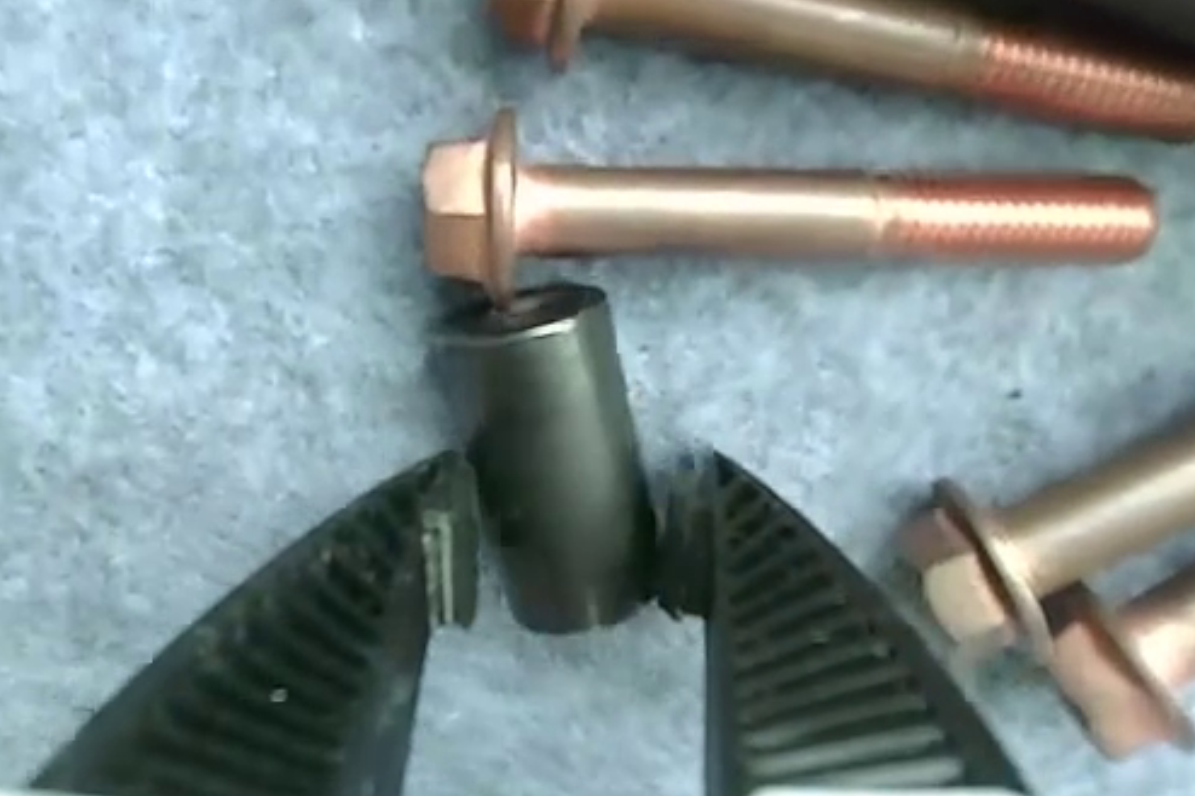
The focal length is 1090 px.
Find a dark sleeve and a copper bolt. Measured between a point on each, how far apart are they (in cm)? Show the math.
Dark sleeve: pixel (545, 419), depth ≈ 10.5 cm
Copper bolt: pixel (782, 216), depth ≈ 10.8 cm
Difference across the image ≈ 3.1 cm
Depth difference = 10.8 - 10.5 = 0.3 cm
Distance = √(difference across the image² + depth difference²) = √(3.1² + 0.3²) = 3.1 cm
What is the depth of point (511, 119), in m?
0.11
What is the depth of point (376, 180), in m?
0.12
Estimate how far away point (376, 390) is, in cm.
12.4
